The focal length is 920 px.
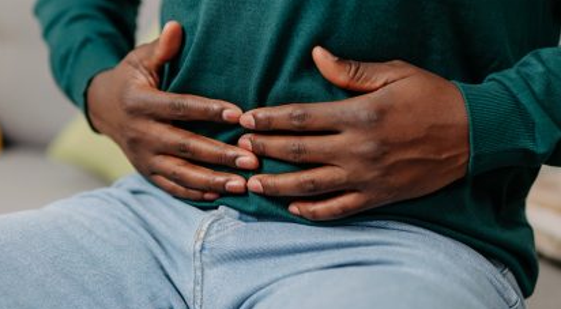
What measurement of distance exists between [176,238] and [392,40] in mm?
255

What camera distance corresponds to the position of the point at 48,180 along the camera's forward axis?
5.78ft

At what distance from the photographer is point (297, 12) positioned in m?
0.79

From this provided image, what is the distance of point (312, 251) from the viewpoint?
0.75m

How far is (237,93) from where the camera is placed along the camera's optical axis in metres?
0.83

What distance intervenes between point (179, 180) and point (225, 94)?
0.29 feet

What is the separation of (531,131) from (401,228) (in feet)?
0.43

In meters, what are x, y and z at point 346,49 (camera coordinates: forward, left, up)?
(0.79, -0.06, 0.09)

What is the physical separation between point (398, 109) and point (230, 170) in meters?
0.17

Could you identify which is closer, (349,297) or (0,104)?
(349,297)

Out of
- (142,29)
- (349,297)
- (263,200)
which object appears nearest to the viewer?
(349,297)

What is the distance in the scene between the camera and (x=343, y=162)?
2.45ft

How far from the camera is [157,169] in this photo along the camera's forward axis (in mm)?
861

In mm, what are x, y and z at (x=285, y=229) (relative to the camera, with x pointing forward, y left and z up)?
(772, -4, -63)

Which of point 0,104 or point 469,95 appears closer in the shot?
point 469,95

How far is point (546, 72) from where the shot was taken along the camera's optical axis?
766 millimetres

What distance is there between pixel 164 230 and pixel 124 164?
0.86 metres

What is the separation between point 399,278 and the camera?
674 mm

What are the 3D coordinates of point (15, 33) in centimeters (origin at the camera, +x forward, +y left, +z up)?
(223, 65, 30)

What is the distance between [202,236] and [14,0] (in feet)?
5.36

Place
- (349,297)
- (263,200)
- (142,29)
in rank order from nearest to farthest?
(349,297), (263,200), (142,29)

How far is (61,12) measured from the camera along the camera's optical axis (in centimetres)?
112

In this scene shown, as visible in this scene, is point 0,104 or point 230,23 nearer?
point 230,23
